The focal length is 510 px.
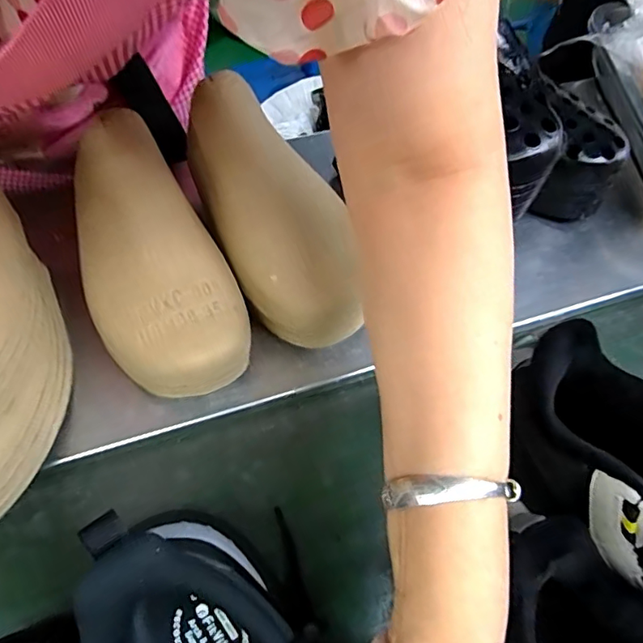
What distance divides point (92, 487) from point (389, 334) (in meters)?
0.230

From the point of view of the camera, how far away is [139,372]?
312mm

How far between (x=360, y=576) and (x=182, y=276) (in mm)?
219

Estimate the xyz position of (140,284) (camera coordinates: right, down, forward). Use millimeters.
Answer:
(-114, -23, 319)

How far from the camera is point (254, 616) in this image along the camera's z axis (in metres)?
0.216

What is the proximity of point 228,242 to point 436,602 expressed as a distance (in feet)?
0.823

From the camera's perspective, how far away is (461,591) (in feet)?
0.589

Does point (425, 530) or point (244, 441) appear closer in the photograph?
point (425, 530)

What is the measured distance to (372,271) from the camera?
24.3 cm

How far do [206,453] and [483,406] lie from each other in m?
0.212

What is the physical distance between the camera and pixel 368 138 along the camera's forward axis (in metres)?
0.228

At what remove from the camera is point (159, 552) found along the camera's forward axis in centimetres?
19.3

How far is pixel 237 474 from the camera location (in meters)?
0.342

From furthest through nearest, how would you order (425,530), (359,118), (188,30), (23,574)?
(188,30) > (23,574) > (359,118) > (425,530)

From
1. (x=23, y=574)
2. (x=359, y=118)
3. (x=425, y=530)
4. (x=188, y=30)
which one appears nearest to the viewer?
(x=425, y=530)

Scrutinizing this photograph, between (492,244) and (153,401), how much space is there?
23.9 centimetres

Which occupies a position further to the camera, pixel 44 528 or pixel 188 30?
pixel 188 30

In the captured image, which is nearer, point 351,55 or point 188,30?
point 351,55

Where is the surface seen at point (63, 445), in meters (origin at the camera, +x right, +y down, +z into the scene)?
(-0.168, 0.081, 0.328)

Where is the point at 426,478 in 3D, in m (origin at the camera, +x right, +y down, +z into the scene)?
(0.041, 0.062, 0.200)

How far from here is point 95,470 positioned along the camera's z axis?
332 millimetres

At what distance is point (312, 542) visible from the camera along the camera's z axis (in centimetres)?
32.2

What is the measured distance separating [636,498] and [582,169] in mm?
256
